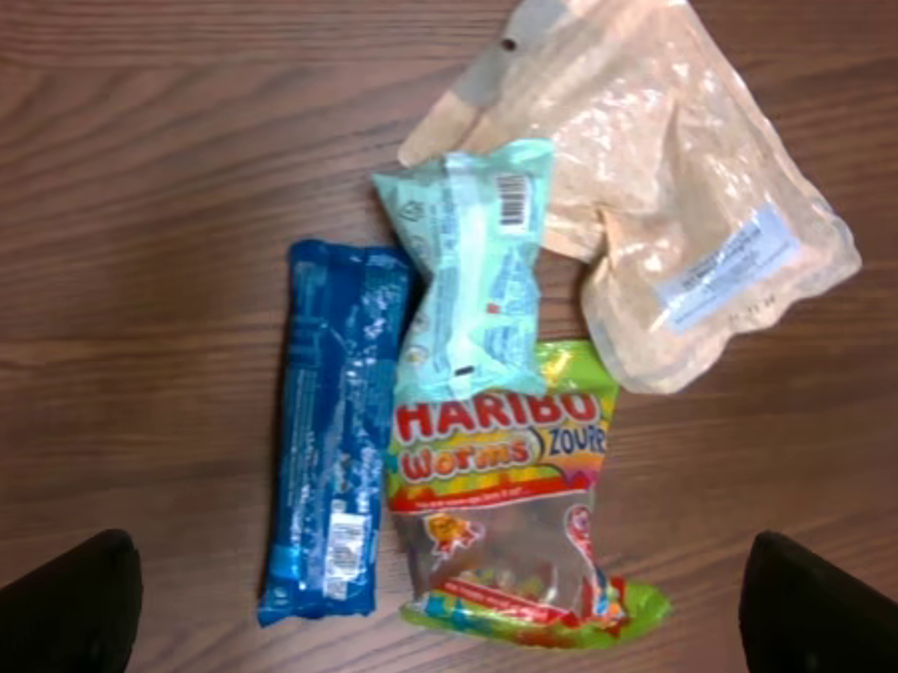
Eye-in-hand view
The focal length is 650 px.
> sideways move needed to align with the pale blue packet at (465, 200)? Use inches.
Right 0.6 inches.
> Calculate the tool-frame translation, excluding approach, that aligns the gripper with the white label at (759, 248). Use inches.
Right 6.5 inches and down 1.2 inches.
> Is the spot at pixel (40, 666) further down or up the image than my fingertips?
Down.
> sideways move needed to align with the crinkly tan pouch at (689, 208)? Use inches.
Right 5.1 inches.
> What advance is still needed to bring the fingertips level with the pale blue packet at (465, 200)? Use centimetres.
Approx. 21.8 centimetres.
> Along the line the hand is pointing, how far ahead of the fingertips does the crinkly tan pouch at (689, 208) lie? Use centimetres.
Approx. 25.3 centimetres.
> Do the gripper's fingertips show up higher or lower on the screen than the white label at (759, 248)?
Lower.
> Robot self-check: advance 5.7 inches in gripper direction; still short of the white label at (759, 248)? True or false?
True.
